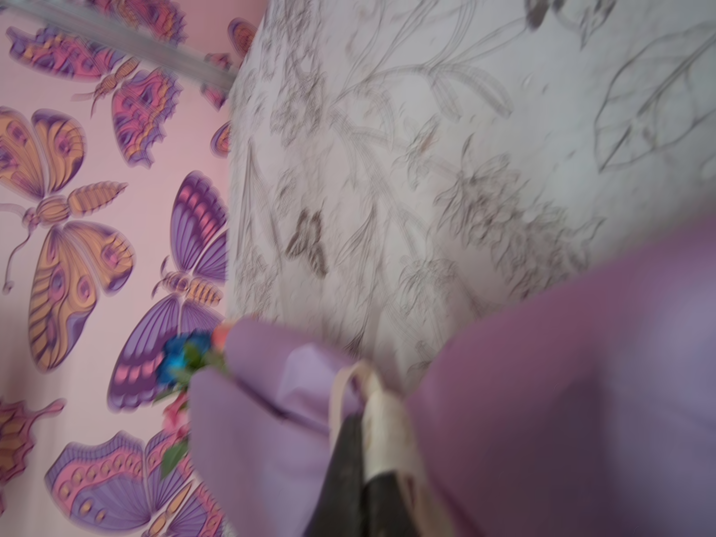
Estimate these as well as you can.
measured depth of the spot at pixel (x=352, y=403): 136 mm
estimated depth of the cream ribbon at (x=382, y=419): 87 mm
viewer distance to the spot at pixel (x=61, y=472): 409 mm
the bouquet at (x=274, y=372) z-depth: 201 mm
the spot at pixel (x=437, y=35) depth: 180 mm
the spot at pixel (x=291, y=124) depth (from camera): 346 mm
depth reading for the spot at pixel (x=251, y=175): 451 mm
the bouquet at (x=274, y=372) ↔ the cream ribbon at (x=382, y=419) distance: 132 mm
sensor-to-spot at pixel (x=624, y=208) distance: 108 mm
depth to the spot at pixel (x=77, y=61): 491 mm
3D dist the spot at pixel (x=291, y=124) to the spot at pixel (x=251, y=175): 136 mm
